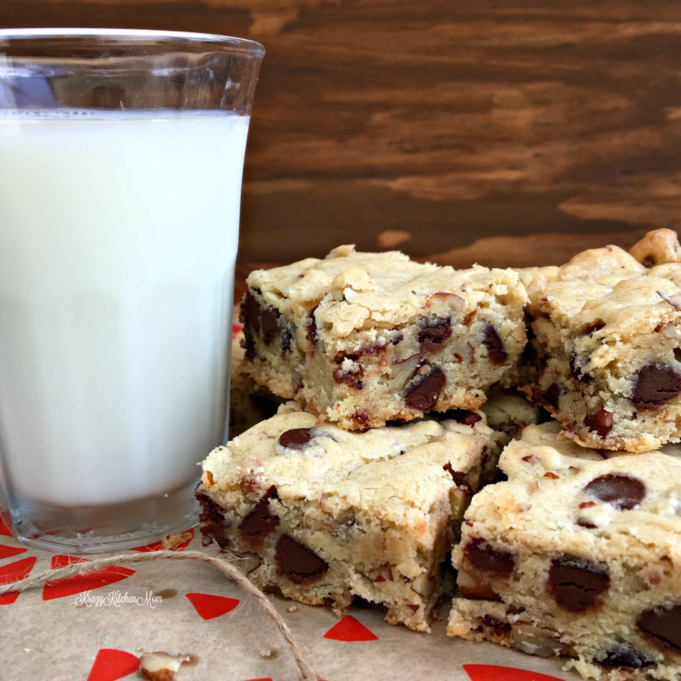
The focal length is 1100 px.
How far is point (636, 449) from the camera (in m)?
0.257
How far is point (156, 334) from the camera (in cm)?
26.3
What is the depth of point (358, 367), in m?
0.276
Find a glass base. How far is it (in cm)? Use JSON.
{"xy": [103, 522], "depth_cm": 27.1}
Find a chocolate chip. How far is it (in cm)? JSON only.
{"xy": [577, 583], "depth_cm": 22.9}
